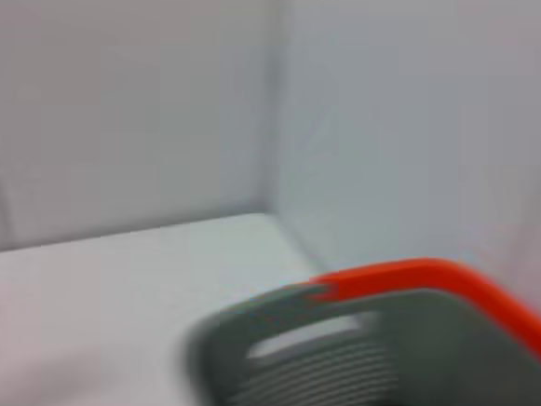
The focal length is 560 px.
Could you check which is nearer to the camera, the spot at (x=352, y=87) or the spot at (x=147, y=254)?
Pretty sure it's the spot at (x=352, y=87).

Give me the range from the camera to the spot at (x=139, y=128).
67.5 centimetres, roughly.

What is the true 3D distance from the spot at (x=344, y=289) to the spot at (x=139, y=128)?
Somewhere around 36.1 centimetres.

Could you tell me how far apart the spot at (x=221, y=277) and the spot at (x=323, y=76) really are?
I get 26.8 centimetres.

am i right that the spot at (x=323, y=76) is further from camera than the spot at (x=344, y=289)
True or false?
true

